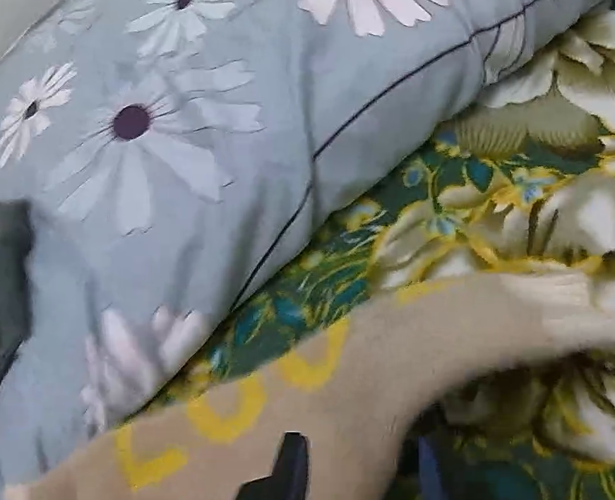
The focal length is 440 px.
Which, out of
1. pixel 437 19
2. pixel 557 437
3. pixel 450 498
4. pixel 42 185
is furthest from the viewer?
pixel 42 185

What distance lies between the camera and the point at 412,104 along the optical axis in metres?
0.26

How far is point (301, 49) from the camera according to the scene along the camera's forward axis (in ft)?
0.83

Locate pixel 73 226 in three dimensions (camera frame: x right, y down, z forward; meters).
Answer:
(-0.186, -0.026, 0.309)

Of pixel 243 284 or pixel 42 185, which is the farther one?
pixel 42 185

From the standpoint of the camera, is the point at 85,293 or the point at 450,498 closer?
the point at 450,498

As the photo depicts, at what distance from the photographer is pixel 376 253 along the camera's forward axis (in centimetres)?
25.0

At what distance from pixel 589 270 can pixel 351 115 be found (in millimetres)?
165

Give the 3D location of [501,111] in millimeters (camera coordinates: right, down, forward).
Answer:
(121, -95, 252)

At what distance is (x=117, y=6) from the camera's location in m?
0.47

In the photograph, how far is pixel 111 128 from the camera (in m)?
0.33

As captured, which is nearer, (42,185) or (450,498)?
(450,498)

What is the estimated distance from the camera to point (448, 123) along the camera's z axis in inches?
10.43

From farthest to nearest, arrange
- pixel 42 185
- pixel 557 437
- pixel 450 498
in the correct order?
pixel 42 185 > pixel 557 437 > pixel 450 498

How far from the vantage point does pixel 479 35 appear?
24.9 centimetres

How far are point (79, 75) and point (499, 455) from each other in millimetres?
549

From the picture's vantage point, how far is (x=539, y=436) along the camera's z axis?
0.18 metres

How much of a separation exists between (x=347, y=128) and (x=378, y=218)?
2.34 inches

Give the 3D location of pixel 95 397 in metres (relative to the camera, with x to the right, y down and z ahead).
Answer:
(-0.157, 0.098, 0.274)

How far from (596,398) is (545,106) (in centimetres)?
18.3

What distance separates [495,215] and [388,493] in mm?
164

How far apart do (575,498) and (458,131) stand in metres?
0.23

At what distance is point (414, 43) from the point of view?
0.820 ft
